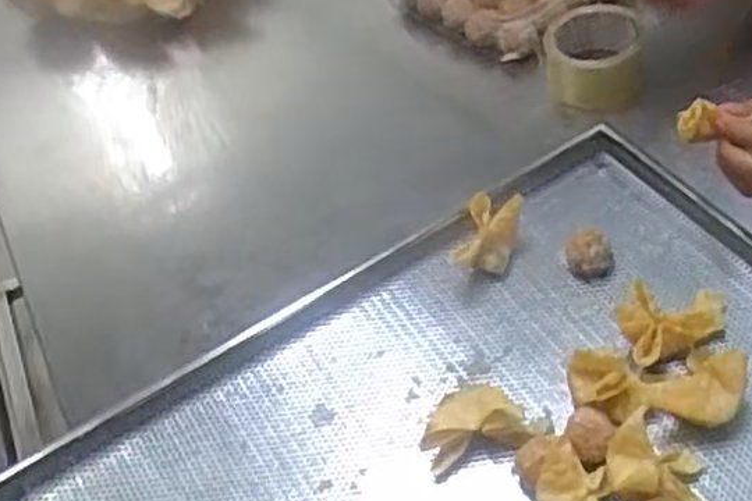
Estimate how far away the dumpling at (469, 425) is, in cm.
63.0
